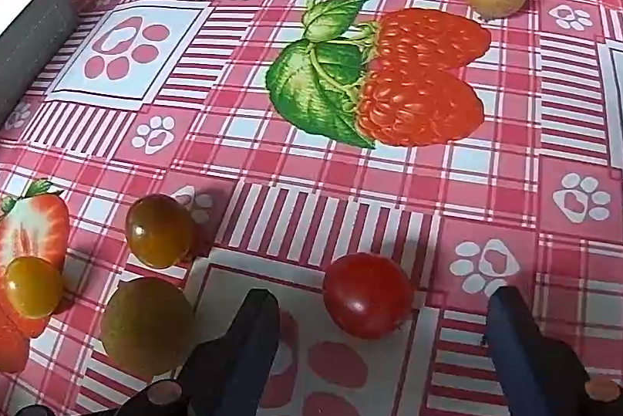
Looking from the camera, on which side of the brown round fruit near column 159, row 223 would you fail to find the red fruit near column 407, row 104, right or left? left
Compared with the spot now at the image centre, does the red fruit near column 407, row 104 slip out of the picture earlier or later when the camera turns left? earlier
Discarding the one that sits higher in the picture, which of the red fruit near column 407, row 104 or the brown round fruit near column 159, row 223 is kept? the brown round fruit
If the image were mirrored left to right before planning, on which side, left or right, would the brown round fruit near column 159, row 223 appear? right
